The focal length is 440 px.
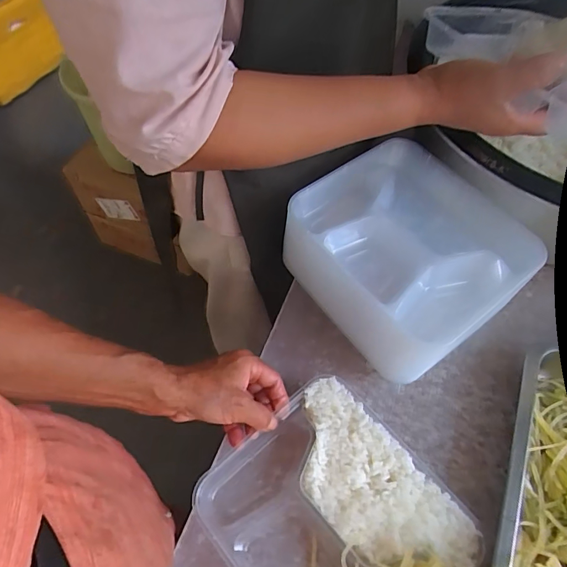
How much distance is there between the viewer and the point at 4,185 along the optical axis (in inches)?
62.00

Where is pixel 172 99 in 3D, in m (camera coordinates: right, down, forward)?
(-0.076, -0.126, 0.300)

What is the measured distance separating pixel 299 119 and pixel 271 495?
0.336 m

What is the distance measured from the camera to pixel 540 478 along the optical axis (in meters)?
0.415

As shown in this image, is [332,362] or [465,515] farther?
[332,362]

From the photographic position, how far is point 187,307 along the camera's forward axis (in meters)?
1.503

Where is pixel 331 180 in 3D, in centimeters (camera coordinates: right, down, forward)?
(5.0, -10.8, 46.2)

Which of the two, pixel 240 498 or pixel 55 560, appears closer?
pixel 55 560

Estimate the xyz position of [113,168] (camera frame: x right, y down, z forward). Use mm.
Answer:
(-451, -306, 1166)

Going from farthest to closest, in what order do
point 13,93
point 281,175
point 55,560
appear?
1. point 13,93
2. point 281,175
3. point 55,560

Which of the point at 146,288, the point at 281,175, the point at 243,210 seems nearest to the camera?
the point at 281,175

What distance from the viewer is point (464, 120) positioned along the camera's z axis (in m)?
0.349

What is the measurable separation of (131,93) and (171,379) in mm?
222

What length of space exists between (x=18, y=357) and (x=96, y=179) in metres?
0.991

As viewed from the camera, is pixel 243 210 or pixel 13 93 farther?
pixel 13 93

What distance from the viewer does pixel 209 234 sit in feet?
1.748

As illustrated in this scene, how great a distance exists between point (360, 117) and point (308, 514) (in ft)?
1.152

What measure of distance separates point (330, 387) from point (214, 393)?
122 millimetres

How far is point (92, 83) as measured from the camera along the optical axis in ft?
1.059

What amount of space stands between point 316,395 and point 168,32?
0.327m

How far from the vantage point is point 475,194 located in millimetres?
468

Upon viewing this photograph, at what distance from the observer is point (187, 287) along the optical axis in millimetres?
1465

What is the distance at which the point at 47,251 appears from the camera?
4.891 ft
